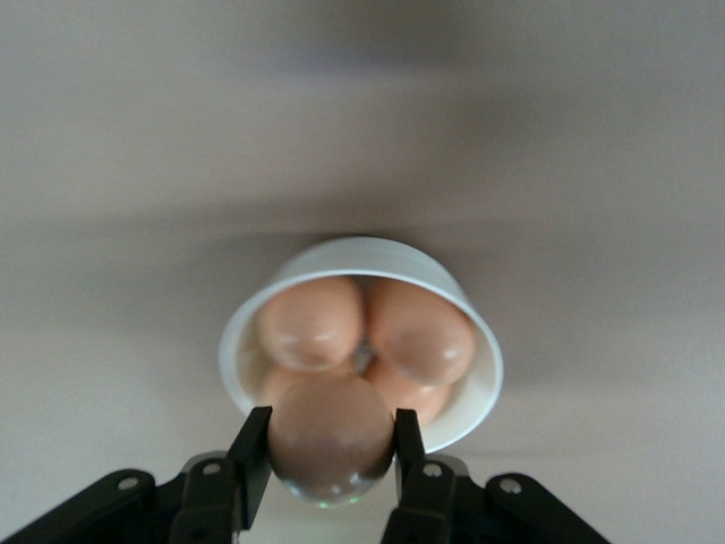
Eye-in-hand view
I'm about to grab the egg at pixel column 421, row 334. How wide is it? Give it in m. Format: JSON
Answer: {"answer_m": 0.047}
